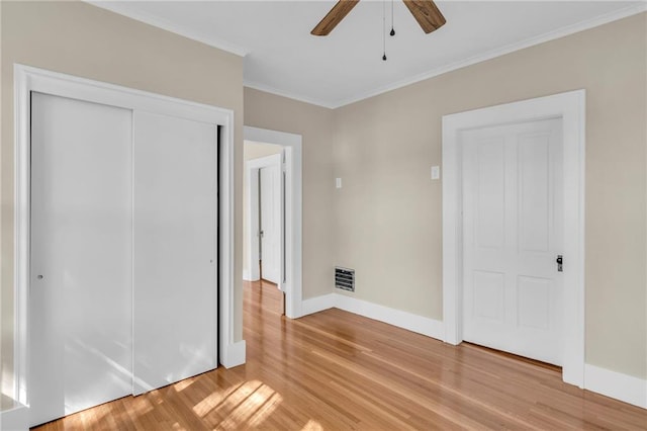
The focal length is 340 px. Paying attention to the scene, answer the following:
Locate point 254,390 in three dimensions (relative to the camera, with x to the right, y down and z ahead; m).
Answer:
(-0.52, 1.32, 2.60)

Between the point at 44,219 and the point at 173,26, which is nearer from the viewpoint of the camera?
the point at 44,219

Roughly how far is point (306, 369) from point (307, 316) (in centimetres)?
142

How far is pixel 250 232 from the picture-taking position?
641cm

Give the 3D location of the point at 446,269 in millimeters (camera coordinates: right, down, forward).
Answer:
(1247, 549, 3484)

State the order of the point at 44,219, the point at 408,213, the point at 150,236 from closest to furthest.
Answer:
the point at 44,219
the point at 150,236
the point at 408,213

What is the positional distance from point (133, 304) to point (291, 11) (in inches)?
94.3

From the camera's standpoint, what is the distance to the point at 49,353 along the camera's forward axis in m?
2.20

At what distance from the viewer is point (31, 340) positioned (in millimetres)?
2143

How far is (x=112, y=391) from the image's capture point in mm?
2443

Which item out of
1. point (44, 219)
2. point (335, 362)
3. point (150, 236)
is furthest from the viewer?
point (335, 362)

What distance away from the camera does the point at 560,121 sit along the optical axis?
2.86m

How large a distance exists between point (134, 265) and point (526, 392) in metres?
3.04

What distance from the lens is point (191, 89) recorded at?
2.75m

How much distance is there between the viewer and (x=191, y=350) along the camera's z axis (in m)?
2.80

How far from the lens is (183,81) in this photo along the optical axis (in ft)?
8.89

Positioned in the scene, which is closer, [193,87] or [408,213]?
[193,87]

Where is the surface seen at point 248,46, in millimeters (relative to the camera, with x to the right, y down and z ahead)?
(-646, -1453, 2945)

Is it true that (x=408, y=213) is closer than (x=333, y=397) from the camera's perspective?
No

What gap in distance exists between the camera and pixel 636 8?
2389mm

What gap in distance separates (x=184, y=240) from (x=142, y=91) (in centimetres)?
115

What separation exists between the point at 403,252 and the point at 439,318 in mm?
786

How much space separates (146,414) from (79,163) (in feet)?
5.70
